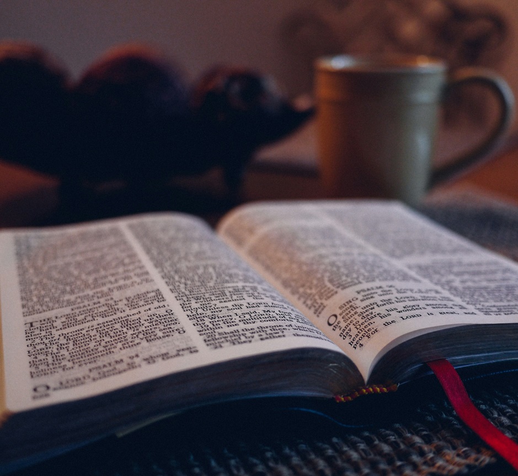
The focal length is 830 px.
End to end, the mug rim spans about eight centimetres.
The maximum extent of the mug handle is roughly eight centimetres.
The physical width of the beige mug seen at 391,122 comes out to twelve centimetres.
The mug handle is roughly four centimetres across.
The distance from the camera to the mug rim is fifty-three centimetres.
